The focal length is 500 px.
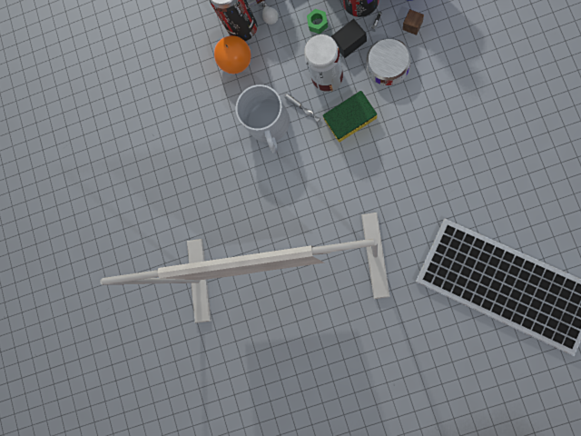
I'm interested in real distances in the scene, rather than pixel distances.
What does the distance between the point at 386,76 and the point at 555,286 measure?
0.492 metres

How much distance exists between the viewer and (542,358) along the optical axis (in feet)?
2.864

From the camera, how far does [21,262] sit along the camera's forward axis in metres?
1.068

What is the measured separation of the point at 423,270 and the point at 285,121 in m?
0.384

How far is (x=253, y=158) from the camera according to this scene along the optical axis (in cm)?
101.0

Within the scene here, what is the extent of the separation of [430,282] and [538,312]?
195 millimetres

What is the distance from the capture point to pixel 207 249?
3.293 ft

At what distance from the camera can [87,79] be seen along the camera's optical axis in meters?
1.094

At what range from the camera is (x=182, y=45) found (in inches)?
41.96

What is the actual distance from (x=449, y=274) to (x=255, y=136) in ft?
1.479

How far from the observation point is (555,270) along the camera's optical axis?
0.874 metres

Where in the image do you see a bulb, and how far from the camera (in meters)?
[269, 14], 1.008 meters

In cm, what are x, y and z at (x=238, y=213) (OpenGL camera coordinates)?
(-10.2, 0.8, -100.2)

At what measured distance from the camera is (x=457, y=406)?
0.889 metres

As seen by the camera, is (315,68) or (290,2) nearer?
(315,68)

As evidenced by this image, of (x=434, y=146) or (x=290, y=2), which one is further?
(x=290, y=2)

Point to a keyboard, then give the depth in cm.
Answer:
[509, 286], 88.4 cm

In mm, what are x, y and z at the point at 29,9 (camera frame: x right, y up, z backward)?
(-569, 455, -1138)

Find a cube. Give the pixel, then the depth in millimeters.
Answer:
(413,22), 956 millimeters

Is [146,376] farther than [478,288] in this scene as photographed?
Yes
